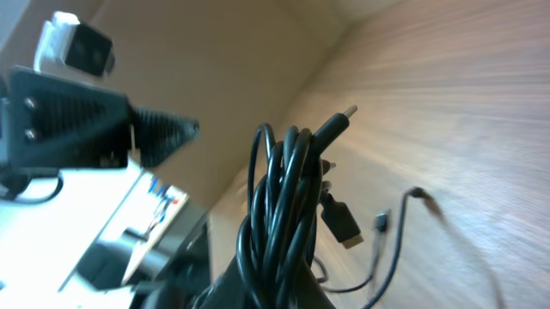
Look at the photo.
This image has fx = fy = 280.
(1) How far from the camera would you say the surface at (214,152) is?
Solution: 90.9 cm.
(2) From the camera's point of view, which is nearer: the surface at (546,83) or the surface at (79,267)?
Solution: The surface at (546,83).
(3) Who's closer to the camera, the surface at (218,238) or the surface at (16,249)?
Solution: The surface at (218,238).
